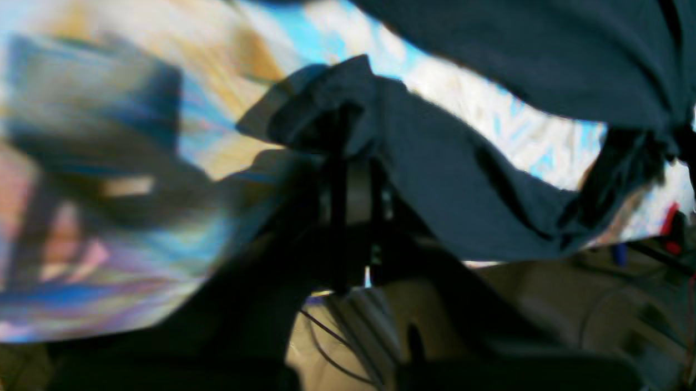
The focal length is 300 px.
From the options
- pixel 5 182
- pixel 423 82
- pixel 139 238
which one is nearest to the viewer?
pixel 5 182

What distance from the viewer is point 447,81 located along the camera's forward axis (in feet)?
0.472

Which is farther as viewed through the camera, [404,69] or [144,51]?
[404,69]

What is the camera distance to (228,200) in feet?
0.397

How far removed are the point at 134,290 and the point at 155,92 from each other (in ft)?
0.252

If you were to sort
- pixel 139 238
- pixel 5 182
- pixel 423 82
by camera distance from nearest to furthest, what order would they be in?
pixel 5 182
pixel 139 238
pixel 423 82

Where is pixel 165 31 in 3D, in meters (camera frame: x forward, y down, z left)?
(0.089, -0.049, 0.054)

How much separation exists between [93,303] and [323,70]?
0.122m

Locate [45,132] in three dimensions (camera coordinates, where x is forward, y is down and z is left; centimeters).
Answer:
(8.6, -1.8, 8.7)

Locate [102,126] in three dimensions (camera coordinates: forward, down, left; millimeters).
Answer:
(92, -21, 75)

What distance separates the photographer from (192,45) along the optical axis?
94 millimetres

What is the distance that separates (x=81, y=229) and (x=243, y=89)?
72mm

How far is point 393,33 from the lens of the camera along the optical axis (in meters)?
0.119

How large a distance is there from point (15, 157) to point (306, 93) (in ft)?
0.287

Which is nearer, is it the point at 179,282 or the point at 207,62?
the point at 207,62

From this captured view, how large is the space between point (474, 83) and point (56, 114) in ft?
0.545

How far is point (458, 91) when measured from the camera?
0.150 m

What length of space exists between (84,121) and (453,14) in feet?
0.460

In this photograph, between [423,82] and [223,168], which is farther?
[423,82]

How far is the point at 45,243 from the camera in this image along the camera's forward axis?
9.8cm

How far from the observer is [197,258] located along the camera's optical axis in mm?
125

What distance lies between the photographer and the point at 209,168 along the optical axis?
0.112 m

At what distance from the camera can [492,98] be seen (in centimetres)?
16.5
